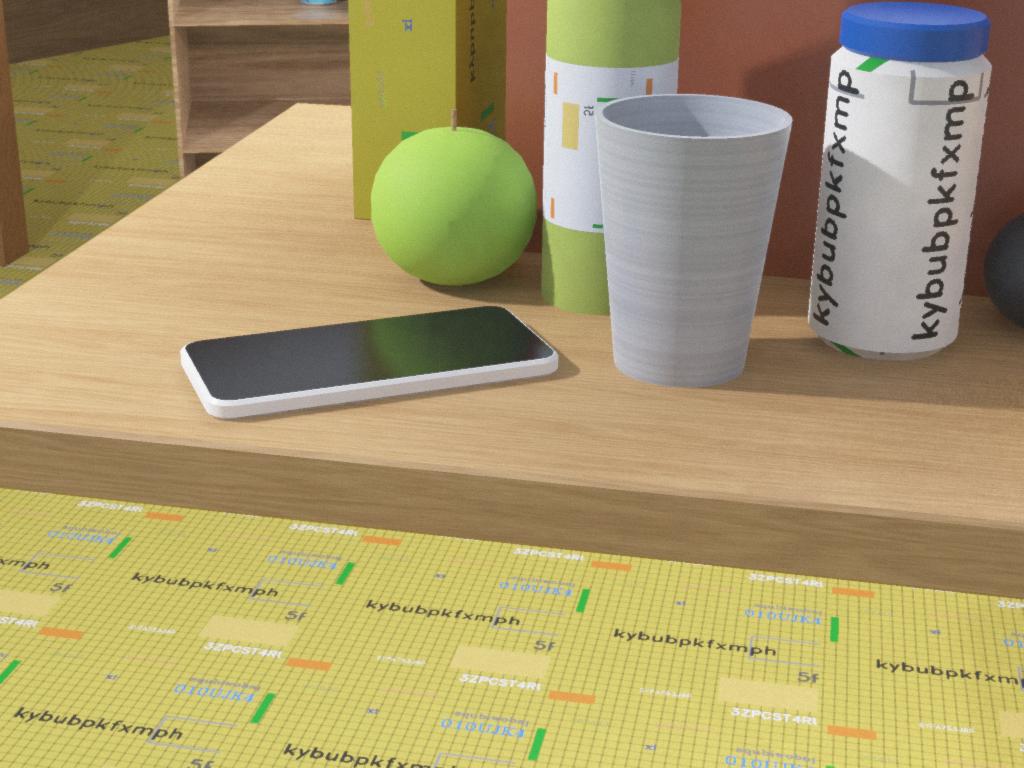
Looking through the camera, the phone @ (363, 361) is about 65.7 centimetres away.
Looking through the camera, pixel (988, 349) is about 70.2 centimetres away.
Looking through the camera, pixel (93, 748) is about 152.9 centimetres away.
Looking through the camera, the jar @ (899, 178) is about 65.1 centimetres away.
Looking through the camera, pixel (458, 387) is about 65.1 centimetres away.
